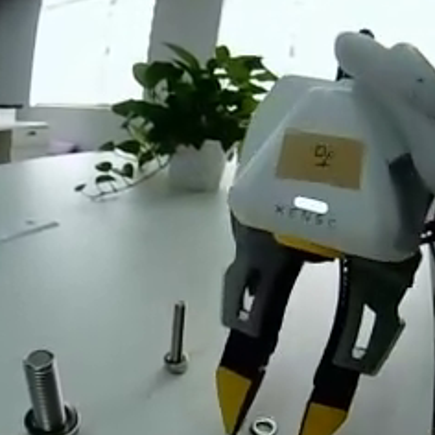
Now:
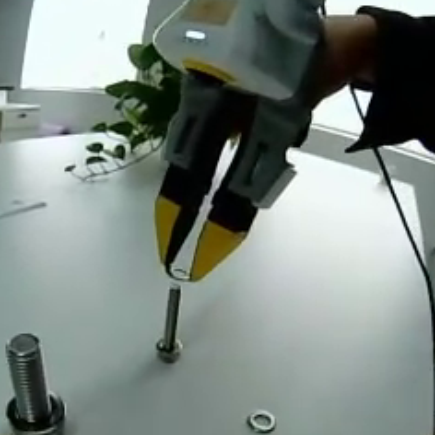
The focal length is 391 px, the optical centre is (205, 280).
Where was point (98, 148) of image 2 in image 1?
[107, 167]
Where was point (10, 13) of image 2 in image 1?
[15, 32]
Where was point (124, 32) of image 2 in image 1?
[129, 48]
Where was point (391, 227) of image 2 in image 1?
hidden
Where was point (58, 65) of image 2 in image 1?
[65, 82]
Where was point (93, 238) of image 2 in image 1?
[103, 257]
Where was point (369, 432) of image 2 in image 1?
out of view
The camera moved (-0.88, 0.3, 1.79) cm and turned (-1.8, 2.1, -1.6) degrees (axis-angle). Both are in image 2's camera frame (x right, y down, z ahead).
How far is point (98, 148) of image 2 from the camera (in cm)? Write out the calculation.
Same point in image 1: (107, 167)
Lens distortion: too large to triangulate
Depth by eye ≈ 78.7 cm
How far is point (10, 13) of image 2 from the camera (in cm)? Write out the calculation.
Same point in image 1: (15, 32)
Lens distortion: too large to triangulate
Depth by eye ≈ 359.5 cm
